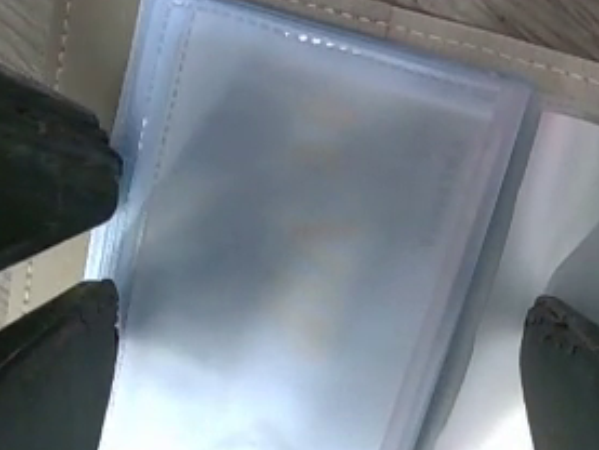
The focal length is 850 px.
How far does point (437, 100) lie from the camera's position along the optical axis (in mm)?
132

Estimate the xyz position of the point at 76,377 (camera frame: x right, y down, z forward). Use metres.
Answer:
(-0.033, 0.023, 0.129)

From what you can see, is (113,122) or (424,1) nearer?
(424,1)

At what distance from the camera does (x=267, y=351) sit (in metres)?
0.150

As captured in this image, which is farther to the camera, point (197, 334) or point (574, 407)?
point (197, 334)

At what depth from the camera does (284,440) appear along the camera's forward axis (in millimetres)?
154

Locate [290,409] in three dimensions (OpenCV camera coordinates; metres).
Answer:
(-0.001, 0.033, 0.152)

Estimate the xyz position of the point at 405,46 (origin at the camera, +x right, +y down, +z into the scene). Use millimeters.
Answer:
(18, -30, 143)

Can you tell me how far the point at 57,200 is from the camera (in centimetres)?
13.0

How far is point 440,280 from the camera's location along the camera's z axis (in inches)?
5.52

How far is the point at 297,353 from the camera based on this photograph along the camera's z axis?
149 millimetres

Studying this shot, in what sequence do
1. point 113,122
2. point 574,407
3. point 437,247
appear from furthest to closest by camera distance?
point 113,122
point 437,247
point 574,407

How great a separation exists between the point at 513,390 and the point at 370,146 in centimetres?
5.3

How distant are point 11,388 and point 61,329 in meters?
0.020

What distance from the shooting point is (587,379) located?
111mm

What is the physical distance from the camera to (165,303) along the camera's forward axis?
0.151 m

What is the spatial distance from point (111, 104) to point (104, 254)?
29 millimetres

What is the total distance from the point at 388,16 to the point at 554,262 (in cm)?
5.0

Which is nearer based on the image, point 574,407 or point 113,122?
point 574,407

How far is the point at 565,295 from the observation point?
14.3 cm

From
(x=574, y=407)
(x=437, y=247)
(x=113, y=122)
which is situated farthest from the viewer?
(x=113, y=122)

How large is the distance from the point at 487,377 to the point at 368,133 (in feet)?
0.165
